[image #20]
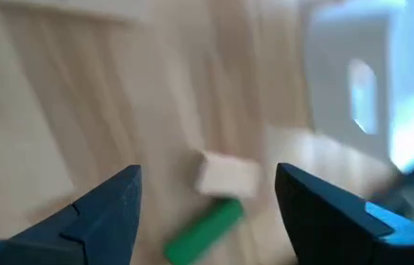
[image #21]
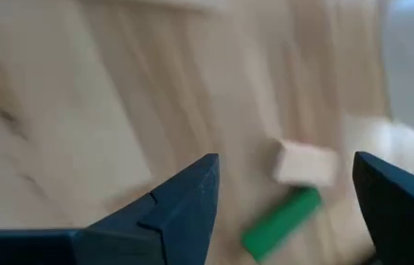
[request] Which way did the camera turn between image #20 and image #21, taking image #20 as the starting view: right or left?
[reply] left
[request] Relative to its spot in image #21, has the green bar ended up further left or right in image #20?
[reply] left
